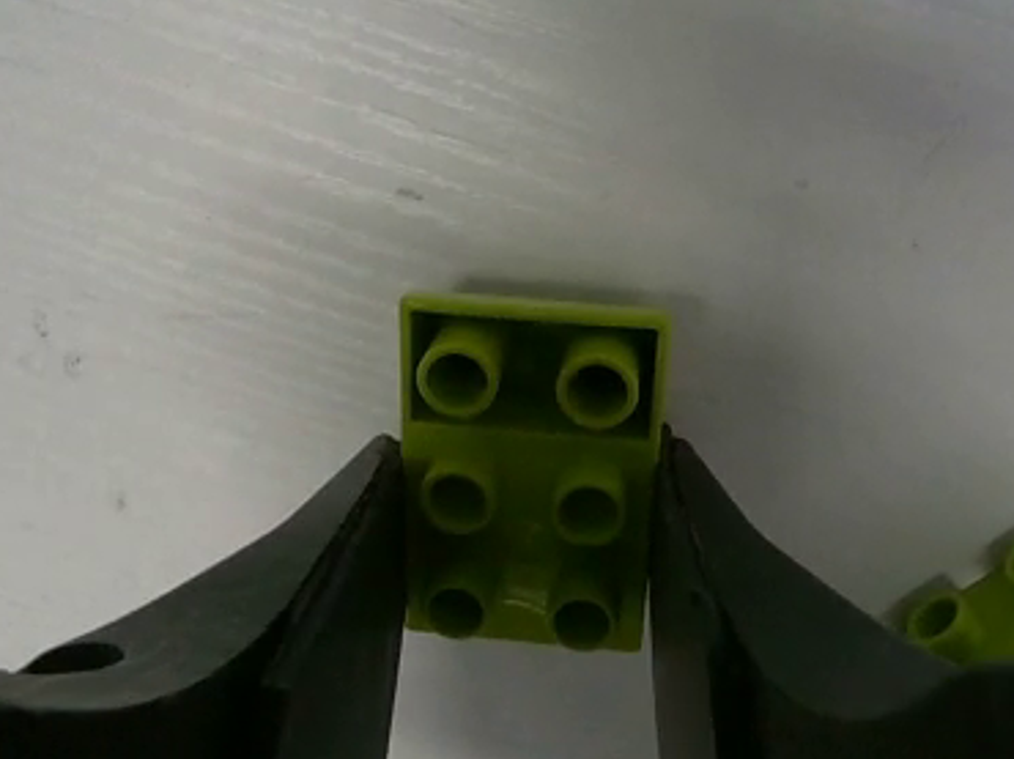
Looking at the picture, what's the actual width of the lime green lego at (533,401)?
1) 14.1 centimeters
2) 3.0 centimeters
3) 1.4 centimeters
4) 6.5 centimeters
2
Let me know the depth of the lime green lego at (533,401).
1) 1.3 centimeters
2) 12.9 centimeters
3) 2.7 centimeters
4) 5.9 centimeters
2
